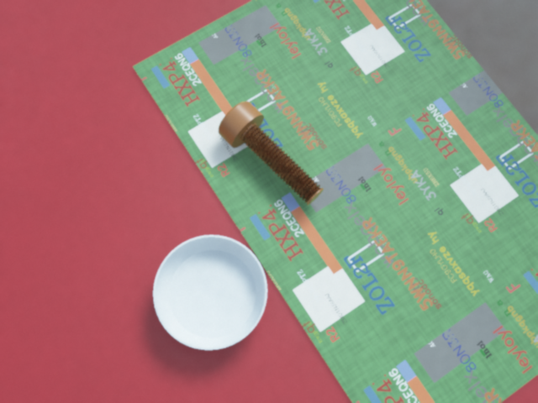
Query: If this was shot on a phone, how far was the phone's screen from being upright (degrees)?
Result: 75 deg
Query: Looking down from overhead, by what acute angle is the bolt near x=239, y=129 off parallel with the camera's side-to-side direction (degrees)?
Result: 45 deg
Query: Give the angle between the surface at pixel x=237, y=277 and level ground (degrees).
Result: 0 deg
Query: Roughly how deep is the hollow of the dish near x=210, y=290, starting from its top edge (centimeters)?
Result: 2.1 cm
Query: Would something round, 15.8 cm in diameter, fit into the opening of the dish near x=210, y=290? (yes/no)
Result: No
